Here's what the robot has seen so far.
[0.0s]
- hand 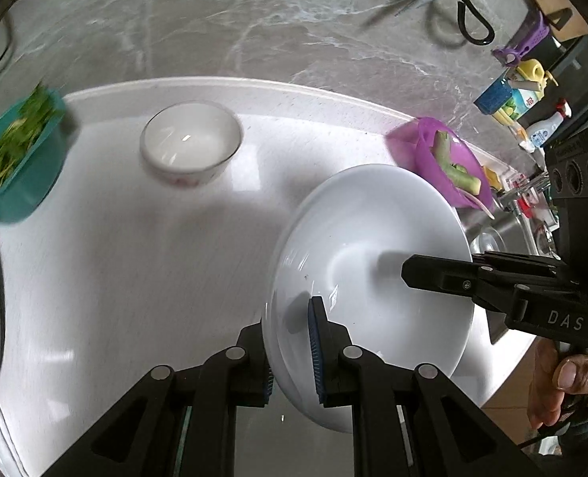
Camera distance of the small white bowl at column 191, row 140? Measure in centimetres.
~30.6 cm
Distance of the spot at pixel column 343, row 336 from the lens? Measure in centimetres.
~8.5 cm
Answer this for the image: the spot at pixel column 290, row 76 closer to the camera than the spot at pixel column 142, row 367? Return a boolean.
False
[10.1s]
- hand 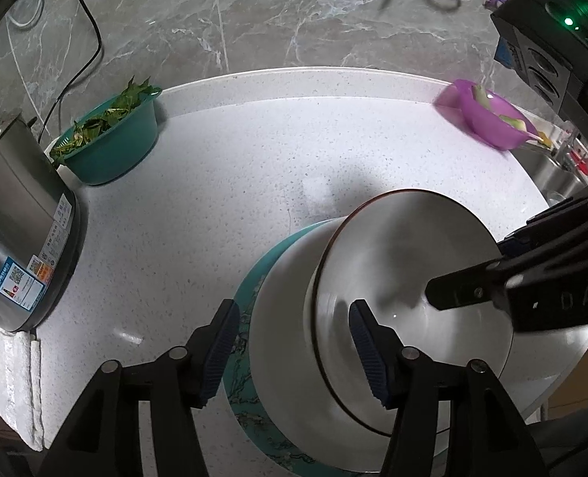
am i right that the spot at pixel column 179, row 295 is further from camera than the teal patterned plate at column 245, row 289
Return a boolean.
True
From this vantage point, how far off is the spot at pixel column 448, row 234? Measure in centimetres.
~12.7 cm
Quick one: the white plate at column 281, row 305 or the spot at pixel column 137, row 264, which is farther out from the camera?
The spot at pixel column 137, row 264
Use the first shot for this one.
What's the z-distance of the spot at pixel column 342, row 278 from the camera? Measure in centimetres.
~13.2 cm
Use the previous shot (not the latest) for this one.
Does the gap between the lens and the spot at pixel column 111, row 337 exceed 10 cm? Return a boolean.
True
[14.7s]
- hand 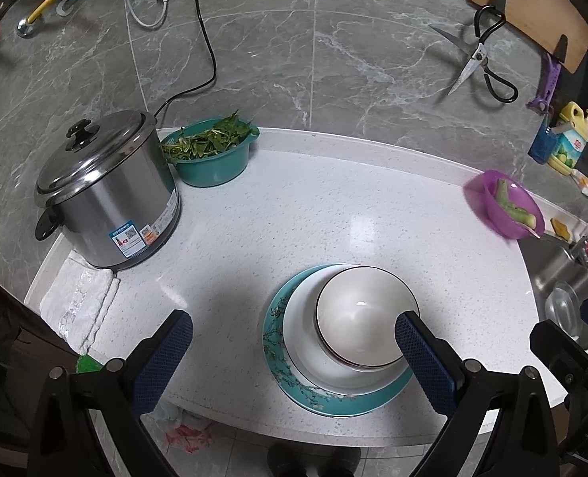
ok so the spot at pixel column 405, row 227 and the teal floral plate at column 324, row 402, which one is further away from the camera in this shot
The spot at pixel column 405, row 227
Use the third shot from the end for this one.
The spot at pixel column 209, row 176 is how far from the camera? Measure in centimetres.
~29.0 cm
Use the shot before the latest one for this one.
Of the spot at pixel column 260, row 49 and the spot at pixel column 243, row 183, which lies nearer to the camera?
The spot at pixel column 243, row 183
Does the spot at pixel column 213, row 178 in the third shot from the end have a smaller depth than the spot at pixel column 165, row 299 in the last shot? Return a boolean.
True
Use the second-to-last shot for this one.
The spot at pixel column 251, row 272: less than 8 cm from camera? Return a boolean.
False
